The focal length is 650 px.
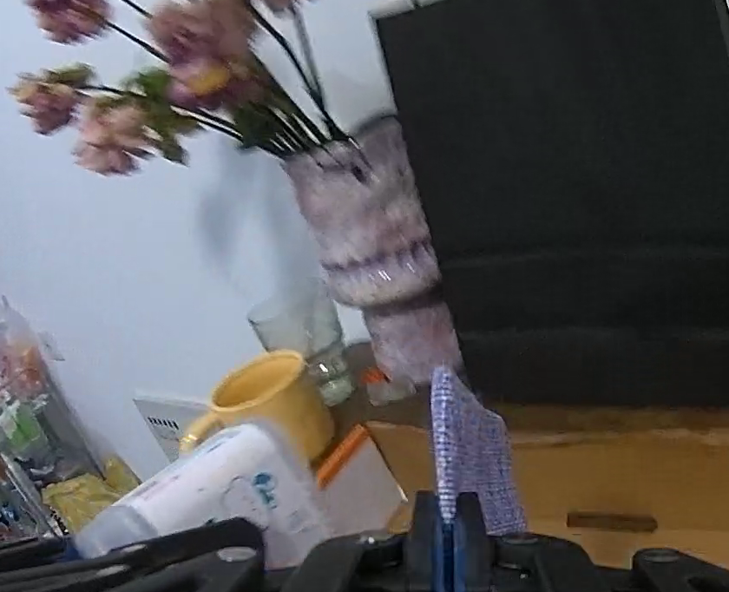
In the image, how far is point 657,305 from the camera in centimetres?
41.5

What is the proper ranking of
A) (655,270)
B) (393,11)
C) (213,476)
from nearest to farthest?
1. (213,476)
2. (655,270)
3. (393,11)

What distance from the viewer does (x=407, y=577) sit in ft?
0.30

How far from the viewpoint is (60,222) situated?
3.905ft

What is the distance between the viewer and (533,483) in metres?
0.37

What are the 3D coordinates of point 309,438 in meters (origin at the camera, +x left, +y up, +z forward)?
(0.050, -0.124, 0.556)

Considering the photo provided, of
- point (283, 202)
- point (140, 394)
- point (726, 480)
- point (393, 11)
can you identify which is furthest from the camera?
point (140, 394)

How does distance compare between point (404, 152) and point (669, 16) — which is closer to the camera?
point (669, 16)

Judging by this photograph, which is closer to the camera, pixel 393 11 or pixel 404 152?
pixel 393 11

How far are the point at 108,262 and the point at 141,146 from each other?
26.53 inches

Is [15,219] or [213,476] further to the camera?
[15,219]

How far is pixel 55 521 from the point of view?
1.67 meters

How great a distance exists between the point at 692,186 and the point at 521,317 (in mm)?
175

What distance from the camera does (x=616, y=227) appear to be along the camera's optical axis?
1.348 feet

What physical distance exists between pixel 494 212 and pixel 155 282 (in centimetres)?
74.3

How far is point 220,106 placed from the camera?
47.0cm

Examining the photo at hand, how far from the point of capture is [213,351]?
1048 mm

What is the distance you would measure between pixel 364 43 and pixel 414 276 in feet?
0.77

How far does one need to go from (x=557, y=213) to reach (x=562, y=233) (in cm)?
1.4

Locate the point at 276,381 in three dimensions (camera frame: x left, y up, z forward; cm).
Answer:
(8.3, -7.9, 60.1)

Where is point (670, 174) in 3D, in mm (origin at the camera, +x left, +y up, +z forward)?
(-189, 80, 369)

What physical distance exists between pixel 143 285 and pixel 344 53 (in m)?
0.64

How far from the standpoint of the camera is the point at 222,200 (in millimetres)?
844
